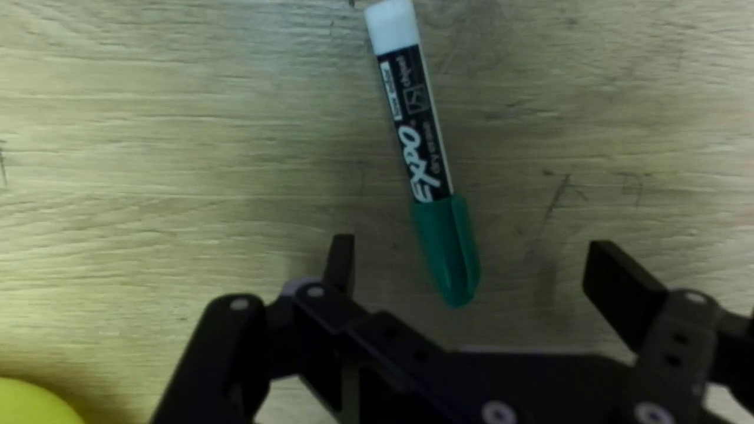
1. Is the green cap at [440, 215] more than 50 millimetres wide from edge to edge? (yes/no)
no
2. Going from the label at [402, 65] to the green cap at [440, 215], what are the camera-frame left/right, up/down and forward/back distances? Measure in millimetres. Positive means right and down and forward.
[17, 58, 18]
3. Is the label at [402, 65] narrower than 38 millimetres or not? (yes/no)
yes
